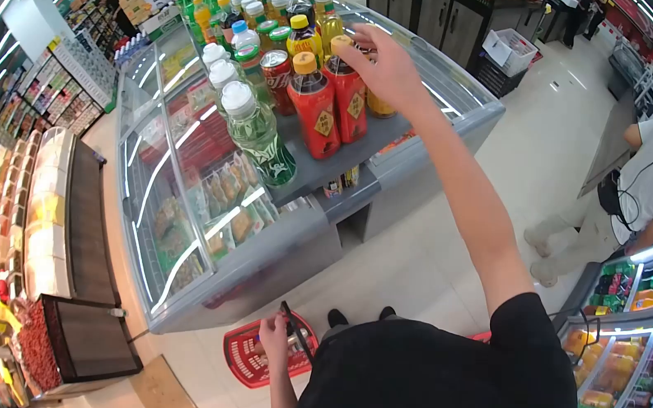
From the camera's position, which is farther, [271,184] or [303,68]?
[271,184]

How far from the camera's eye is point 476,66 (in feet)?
5.833

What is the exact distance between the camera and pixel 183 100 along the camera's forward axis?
1.429m

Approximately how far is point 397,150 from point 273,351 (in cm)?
71.6

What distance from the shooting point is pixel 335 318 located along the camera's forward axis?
1.355 m

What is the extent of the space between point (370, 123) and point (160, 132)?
1.293 meters

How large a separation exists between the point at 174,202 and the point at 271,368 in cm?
87.6

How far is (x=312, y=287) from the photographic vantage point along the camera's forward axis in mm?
1402

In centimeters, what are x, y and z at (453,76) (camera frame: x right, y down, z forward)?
(61.6, -62.3, 100.4)

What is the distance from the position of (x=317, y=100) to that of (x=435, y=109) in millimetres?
161

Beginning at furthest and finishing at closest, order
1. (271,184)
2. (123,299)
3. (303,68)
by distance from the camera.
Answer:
(123,299)
(271,184)
(303,68)

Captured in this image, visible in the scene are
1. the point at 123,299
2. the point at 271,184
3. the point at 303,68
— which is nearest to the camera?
the point at 303,68

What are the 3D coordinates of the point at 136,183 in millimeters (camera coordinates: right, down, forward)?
(-981, -111, 1034)

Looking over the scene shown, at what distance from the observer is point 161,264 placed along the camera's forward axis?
88.9 centimetres

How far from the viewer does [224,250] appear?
2.850 ft

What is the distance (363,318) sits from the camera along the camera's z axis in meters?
1.340

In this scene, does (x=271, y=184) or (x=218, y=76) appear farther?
(x=271, y=184)

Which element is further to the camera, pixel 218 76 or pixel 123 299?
pixel 123 299

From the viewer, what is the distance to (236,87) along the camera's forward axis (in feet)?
0.881

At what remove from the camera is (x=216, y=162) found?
153.7cm

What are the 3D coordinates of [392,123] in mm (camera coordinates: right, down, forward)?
(135, -166, 493)

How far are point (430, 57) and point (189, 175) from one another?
1.588 m

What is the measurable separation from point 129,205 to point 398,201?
1.400m
